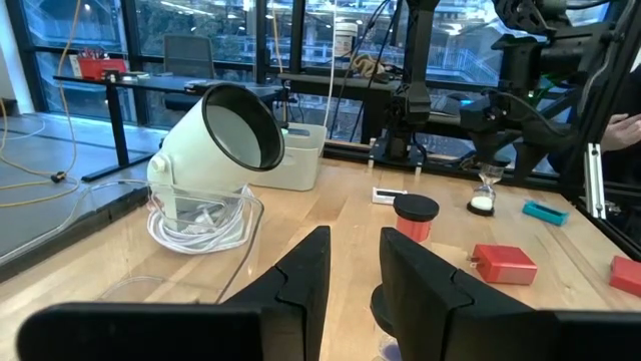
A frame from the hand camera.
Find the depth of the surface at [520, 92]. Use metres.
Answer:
0.469 metres.
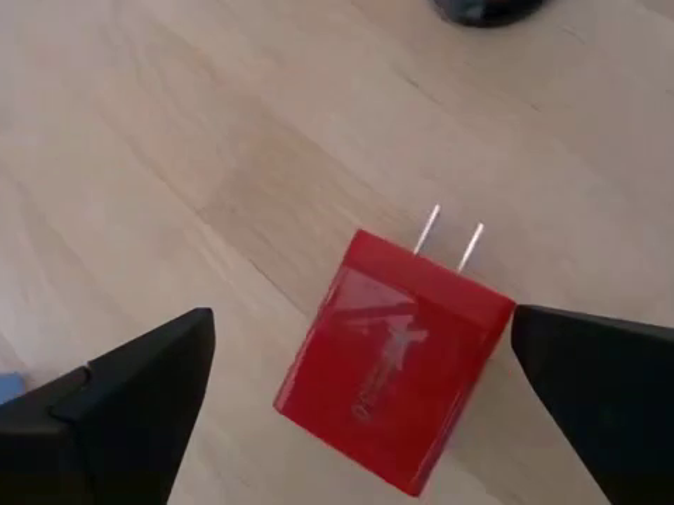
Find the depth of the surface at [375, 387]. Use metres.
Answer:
0.117 metres.
